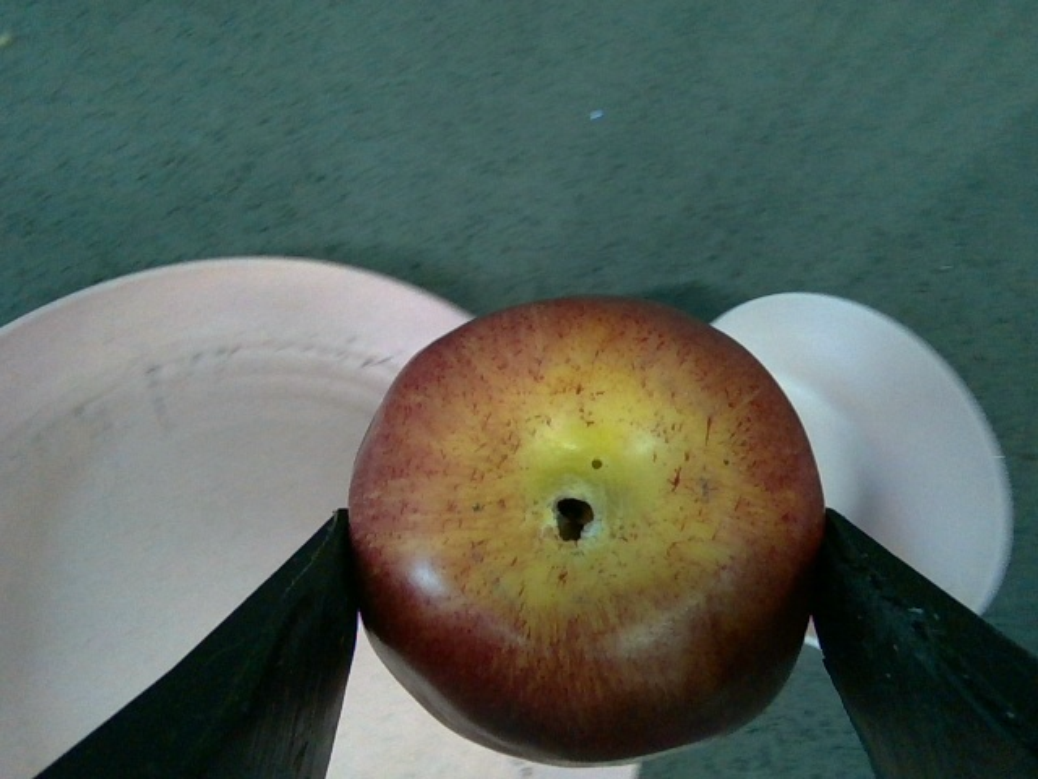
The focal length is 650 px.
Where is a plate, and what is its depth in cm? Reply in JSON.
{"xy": [910, 458], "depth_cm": 23.2}
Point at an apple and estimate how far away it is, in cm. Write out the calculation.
Position in the image: (589, 510)
Opposite edges: (355, 560), (820, 501)
Span in pixels = √((820 − 355)² + (560 − 501)²) = 469 px
Real span ≈ 6.7 cm
Distance = focal length × real span ÷ span in pixels = 650 × 6.7 ÷ 469 = 9.3 cm
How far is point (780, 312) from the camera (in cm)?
23.1
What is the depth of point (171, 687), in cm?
6.5
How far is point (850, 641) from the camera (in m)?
0.087
